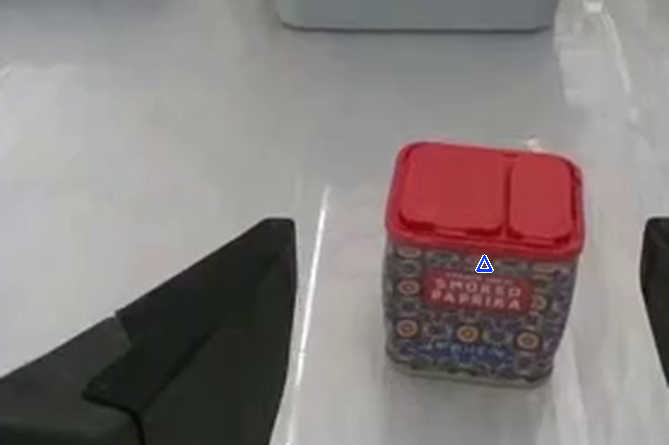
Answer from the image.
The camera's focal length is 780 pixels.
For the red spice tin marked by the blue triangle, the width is 62 millimetres.
